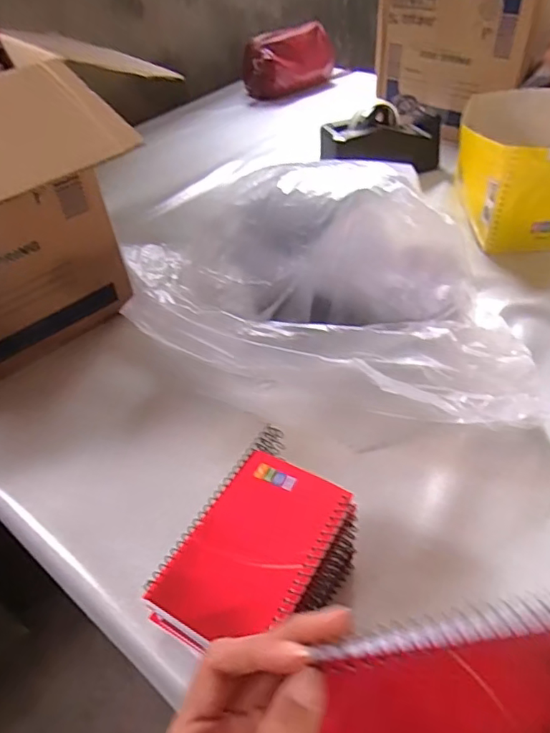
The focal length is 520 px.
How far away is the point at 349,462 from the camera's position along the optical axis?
50.0 centimetres

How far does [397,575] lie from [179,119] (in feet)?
3.421

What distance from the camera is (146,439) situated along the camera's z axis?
552 mm

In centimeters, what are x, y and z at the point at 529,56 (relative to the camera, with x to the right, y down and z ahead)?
(40.7, -49.5, 83.7)

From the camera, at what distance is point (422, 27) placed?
35.68 inches

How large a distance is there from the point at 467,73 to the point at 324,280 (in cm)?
61.9

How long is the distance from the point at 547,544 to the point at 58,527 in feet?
1.379

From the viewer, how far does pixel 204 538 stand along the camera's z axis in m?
0.359

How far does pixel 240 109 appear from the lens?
1.170 metres

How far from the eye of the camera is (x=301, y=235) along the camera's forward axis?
1.669 feet

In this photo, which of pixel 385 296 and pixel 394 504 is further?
pixel 385 296

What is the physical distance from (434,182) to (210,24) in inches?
29.98

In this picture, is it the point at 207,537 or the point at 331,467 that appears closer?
the point at 207,537

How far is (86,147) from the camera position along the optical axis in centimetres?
43.8

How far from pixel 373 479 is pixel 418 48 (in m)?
0.823

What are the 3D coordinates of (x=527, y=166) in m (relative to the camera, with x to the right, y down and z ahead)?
(0.307, -0.243, 0.637)

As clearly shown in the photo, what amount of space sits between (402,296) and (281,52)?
863 mm

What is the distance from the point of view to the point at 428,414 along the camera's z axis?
16.86 inches

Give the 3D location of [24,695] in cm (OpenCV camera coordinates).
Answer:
(-51.5, 67.7, 107.8)

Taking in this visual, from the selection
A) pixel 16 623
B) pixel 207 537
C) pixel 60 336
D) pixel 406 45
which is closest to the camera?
pixel 207 537

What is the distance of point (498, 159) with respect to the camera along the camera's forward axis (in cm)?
66.4

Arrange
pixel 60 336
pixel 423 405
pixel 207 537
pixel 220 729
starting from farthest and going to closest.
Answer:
pixel 60 336 → pixel 423 405 → pixel 207 537 → pixel 220 729

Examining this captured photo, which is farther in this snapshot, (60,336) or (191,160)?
(191,160)
